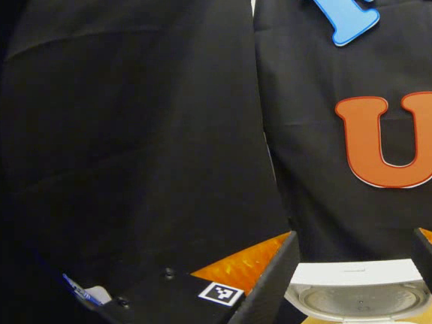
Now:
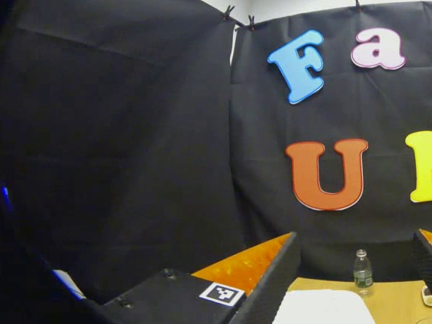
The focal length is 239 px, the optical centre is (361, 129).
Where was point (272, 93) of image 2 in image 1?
[310, 35]
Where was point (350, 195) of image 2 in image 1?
[424, 169]
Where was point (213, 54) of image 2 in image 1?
[228, 1]
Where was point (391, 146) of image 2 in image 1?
out of view
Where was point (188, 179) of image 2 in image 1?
[213, 159]
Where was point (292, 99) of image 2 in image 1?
[338, 40]
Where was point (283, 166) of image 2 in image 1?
[333, 130]
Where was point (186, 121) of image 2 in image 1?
[200, 87]
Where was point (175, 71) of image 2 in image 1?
[177, 30]
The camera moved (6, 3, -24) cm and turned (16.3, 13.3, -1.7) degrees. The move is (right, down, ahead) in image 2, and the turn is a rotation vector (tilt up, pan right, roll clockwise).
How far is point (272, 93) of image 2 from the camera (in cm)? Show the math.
Match in image 1: (310, 35)
Lens distortion: too large to triangulate
Estimated depth ≈ 94.6 cm
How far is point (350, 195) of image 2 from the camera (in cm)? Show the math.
Match in image 1: (424, 169)
Lens distortion: too large to triangulate
Estimated depth ≈ 81.7 cm
